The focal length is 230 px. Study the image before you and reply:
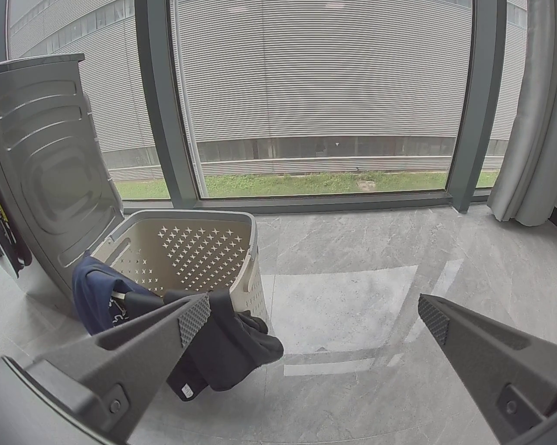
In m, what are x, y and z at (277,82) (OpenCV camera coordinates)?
(-0.018, -0.595, 0.857)

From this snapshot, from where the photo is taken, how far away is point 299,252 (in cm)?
92.7

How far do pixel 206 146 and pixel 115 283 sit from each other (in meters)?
0.831

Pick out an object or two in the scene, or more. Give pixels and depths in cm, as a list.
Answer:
- basket (190, 254): 65.9 cm

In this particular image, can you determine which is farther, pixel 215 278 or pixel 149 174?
pixel 149 174

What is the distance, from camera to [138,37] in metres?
0.627

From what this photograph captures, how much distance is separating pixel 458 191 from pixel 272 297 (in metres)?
1.070

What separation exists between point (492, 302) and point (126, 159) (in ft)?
5.841

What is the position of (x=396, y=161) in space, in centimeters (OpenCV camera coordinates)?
(60.4, -30.2, 102.8)

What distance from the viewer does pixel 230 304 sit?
1.152ft

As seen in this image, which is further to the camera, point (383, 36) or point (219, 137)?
point (219, 137)

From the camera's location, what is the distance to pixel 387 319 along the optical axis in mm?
633

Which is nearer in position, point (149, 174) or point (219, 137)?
point (219, 137)

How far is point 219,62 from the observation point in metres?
0.818

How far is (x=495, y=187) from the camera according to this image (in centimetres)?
84.7

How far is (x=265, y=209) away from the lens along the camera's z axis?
3.771 ft

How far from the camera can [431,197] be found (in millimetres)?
1057

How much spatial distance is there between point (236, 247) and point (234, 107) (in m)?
0.672
